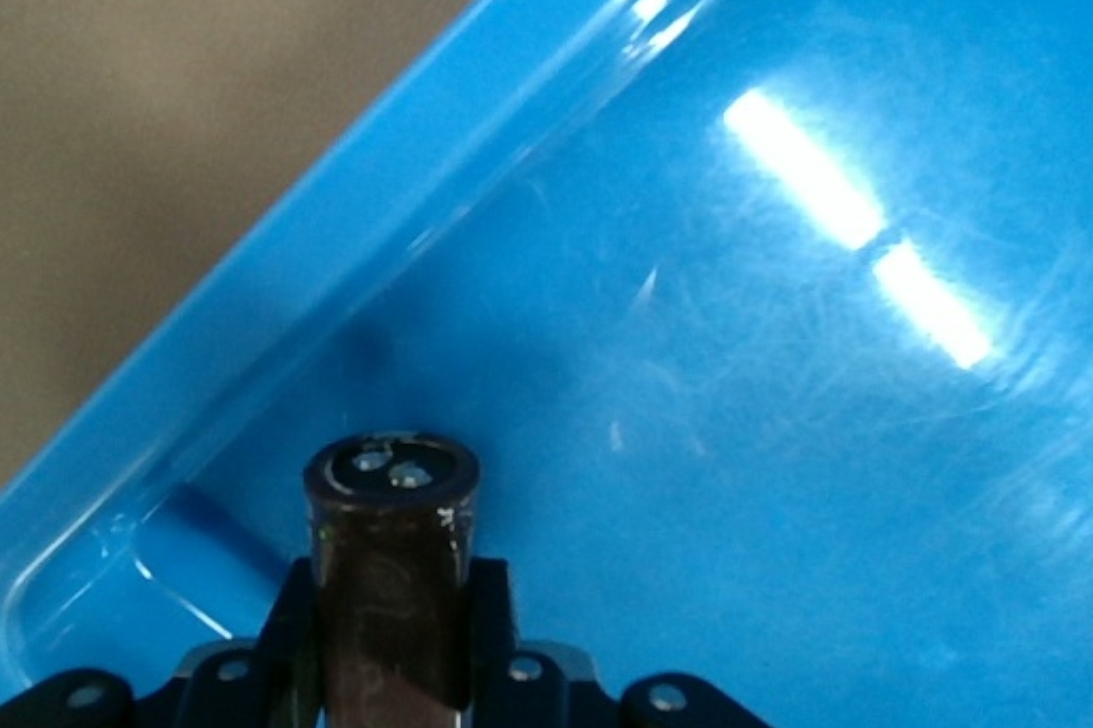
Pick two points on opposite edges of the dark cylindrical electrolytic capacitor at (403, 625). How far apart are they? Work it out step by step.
Actual size ≈ 2.3 cm
Opposite edges: (323, 625), (465, 625)
Size in pixels = 465 - 323 = 142 px
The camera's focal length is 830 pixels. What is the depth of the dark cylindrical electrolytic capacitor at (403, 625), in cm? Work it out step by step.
Depth = focal length · actual size / size in pixels = 830 · 2.3 / 142 = 13.4 cm
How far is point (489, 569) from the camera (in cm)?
15.4
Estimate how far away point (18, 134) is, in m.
0.137
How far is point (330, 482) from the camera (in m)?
0.132
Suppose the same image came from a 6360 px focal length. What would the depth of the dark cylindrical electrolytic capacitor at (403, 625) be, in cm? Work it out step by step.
Depth = focal length · actual size / size in pixels = 6360 · 2.3 / 142 = 103.0 cm
